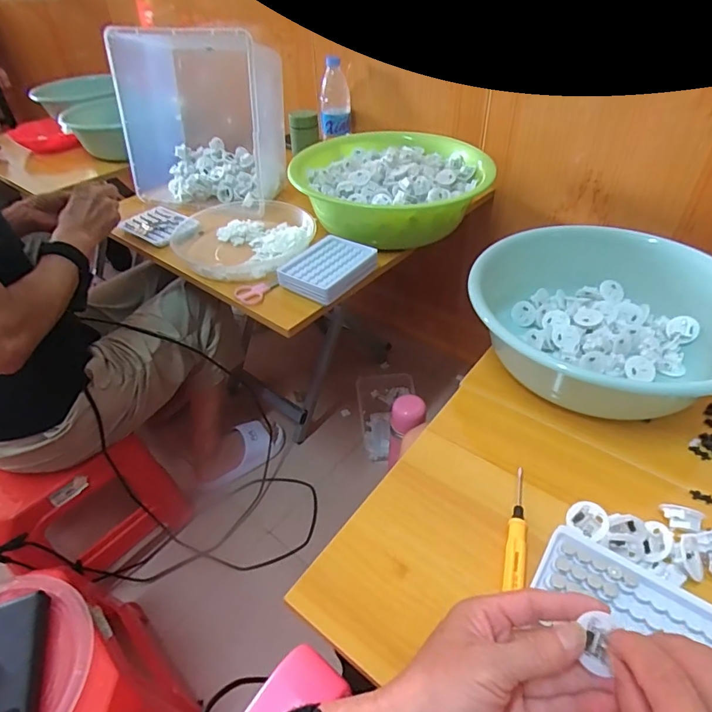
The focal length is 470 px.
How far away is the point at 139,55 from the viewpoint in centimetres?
75.4

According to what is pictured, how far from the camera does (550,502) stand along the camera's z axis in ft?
1.405

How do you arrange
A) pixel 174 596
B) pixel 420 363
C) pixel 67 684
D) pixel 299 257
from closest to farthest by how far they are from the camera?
pixel 67 684
pixel 299 257
pixel 174 596
pixel 420 363

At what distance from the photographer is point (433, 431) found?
49.2 cm

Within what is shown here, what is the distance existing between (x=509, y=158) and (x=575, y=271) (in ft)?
1.098

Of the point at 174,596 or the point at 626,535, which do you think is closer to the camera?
the point at 626,535

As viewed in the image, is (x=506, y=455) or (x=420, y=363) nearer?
(x=506, y=455)

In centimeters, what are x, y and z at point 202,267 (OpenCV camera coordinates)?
(-22.5, -13.0, 69.0)

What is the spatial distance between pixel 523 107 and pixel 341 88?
349 millimetres

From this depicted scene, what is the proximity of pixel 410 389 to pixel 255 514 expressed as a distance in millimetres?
461

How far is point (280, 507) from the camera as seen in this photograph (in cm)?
94.9

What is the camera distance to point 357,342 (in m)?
1.166

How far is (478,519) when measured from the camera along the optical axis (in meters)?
0.423

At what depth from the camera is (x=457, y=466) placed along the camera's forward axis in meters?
0.461

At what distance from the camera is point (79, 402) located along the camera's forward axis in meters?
0.638

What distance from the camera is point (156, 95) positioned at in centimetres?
80.5

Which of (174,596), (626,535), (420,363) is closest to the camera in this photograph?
(626,535)

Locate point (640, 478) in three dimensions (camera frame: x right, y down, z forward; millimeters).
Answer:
(265, 114, 438)

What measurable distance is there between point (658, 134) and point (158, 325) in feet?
2.659

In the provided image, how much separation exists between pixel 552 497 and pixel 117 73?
83.8cm

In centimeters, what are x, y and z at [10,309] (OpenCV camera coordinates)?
(-38.0, -5.1, 51.7)

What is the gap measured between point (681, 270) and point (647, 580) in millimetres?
347

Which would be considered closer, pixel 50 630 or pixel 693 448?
pixel 693 448
